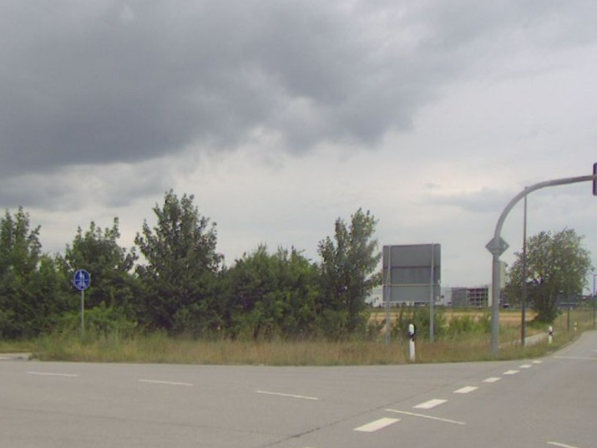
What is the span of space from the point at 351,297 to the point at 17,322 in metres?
15.2

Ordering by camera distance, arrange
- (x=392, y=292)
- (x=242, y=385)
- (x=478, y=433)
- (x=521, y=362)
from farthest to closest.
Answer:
1. (x=392, y=292)
2. (x=521, y=362)
3. (x=242, y=385)
4. (x=478, y=433)

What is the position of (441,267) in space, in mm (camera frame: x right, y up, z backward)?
(4989, -1542, -30395)

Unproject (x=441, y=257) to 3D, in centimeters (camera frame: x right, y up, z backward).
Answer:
(500, -118, -3048)

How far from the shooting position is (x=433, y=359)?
80.0 ft

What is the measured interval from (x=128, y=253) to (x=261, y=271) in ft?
19.6

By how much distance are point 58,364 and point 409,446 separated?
41.5 feet

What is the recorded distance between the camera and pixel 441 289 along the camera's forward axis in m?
30.4

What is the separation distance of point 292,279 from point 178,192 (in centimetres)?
636

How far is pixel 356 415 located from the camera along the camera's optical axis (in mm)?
11074

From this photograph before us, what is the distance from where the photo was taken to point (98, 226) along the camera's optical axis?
34.2 m

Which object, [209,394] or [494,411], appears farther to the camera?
[209,394]

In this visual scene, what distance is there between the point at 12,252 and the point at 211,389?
2058 cm

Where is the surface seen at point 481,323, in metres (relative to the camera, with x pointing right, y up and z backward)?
(11.17, -5.94, -52.79)

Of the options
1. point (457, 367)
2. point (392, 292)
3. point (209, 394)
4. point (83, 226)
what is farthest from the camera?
point (83, 226)

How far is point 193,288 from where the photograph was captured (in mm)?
35171

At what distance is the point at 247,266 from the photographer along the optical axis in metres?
36.6

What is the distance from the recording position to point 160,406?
1138 cm

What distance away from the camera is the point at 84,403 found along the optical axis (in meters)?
11.6

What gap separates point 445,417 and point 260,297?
27342mm

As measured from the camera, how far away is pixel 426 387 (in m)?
15.7

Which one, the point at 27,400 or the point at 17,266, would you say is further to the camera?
the point at 17,266

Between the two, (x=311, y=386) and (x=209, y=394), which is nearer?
(x=209, y=394)
